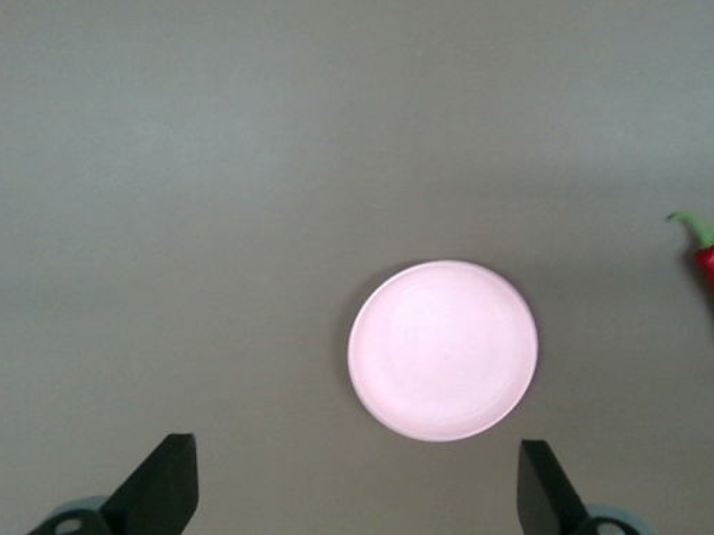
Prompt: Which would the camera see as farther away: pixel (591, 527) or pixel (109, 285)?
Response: Pixel (109, 285) is further.

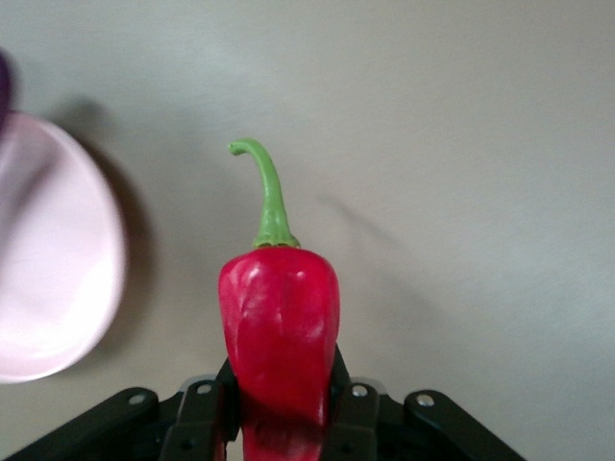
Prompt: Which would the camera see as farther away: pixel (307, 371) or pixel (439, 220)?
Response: Pixel (439, 220) is further.

